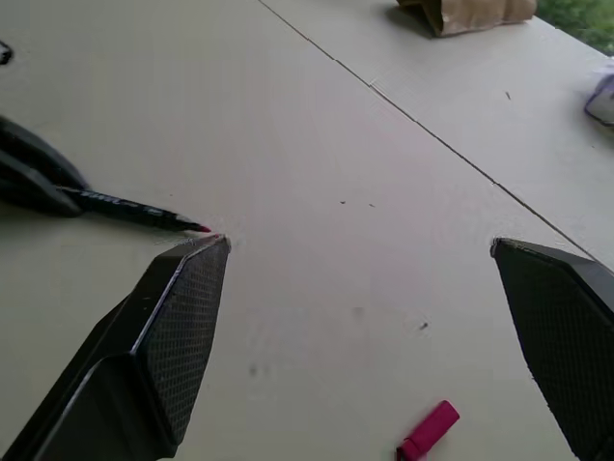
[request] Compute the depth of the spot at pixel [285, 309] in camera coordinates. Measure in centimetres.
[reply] ~19.6 cm.
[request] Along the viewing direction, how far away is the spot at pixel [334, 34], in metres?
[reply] ~0.393 m.
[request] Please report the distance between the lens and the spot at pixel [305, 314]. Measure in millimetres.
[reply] ~196 mm.
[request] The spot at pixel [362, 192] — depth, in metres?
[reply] ~0.261 m.
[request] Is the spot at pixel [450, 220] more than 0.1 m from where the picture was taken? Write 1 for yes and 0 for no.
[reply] 1
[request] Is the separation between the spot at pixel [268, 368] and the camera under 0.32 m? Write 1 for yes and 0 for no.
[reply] 1
